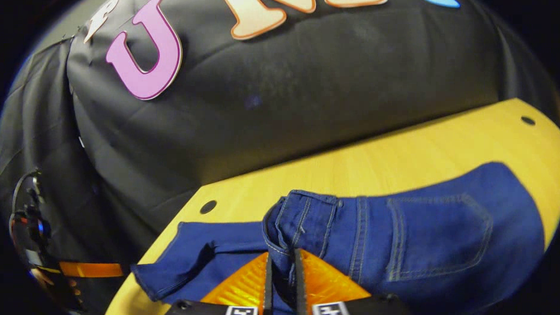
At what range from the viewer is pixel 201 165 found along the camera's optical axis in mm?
526

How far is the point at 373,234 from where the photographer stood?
16.5 centimetres

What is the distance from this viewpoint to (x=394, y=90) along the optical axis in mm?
339

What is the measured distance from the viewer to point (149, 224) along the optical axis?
0.767 metres

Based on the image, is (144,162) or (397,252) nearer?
(397,252)

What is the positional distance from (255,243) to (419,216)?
199 mm

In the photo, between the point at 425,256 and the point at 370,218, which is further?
the point at 370,218

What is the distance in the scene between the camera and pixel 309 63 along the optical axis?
34.4cm

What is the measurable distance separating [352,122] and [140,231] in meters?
1.134

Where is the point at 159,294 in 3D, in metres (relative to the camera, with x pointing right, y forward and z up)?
(-0.175, 0.163, -0.217)

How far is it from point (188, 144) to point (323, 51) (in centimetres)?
42.4

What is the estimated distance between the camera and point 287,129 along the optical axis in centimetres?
43.5

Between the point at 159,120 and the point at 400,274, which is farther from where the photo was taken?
the point at 159,120

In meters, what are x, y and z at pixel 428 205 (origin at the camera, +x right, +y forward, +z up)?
(0.165, 0.161, -0.058)

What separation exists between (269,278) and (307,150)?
15.27 inches

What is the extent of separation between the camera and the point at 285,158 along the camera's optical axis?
0.483 m

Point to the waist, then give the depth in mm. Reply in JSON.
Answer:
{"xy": [300, 216], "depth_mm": 217}

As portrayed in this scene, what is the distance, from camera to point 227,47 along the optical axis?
34.1cm
